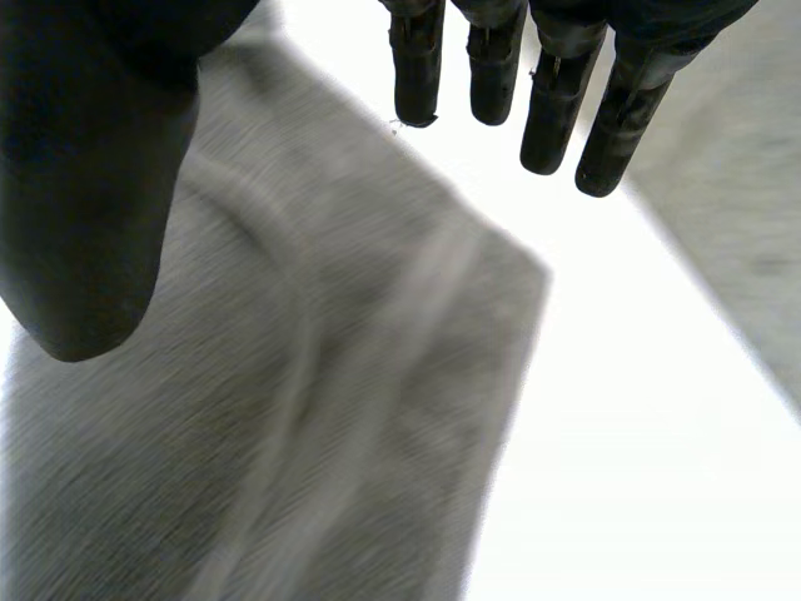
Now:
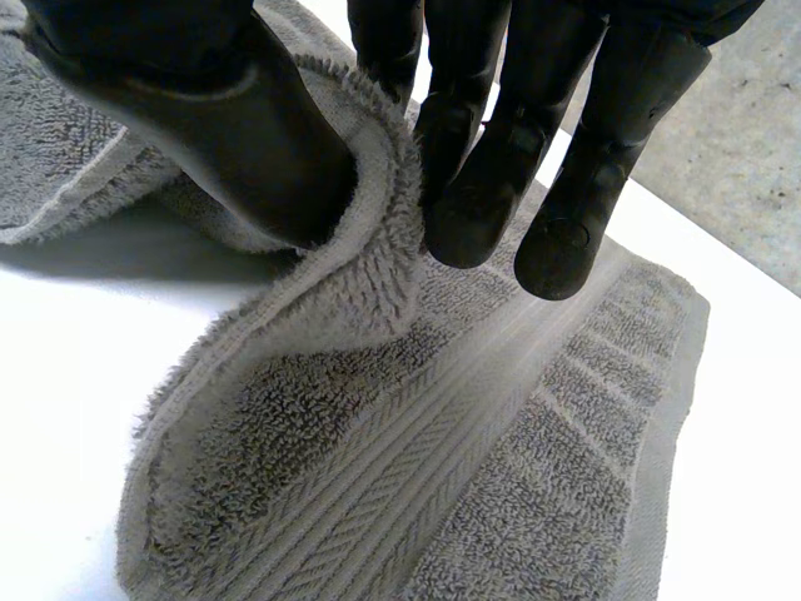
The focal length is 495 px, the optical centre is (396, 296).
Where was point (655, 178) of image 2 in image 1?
[663, 212]
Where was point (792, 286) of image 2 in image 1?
[756, 351]
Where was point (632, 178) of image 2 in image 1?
[642, 206]
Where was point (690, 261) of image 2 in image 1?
[661, 305]
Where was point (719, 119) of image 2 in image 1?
[739, 172]
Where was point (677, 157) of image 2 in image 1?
[690, 198]
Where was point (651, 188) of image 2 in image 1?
[656, 221]
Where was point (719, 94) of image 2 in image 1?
[747, 147]
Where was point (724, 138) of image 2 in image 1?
[738, 192]
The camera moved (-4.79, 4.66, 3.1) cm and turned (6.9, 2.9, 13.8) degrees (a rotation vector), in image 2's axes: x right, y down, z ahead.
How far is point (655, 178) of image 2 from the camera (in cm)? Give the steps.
In image 1: (663, 212)
Lens distortion: small
Without the rotation = (663, 212) rotated by (-6.9, -2.9, -13.8) degrees = (608, 218)
Shift in x = 608 - 655 = -47 px
Pixels from centre = 608 - 396 = 212 px
Depth = (focal length * move right - pixels from centre * move ahead) / shift = (495 * (-4.79) - 212 * 3.1) / (-47) = (-2371.05 - 657.2) / (-47) = -3028.25 / (-47) = 64.4 cm
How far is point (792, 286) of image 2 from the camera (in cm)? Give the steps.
In image 1: (756, 351)
Lens distortion: small
Without the rotation = (756, 351) rotated by (-6.9, -2.9, -13.8) degrees = (732, 326)
Shift in x = 732 - 792 = -60 px
Pixels from centre = 732 - 396 = 336 px
Depth = (focal length * move right - pixels from centre * move ahead) / shift = (495 * (-4.79) - 336 * 3.1) / (-60) = (-2371.05 - 1041.6) / (-60) = -3412.65 / (-60) = 56.9 cm
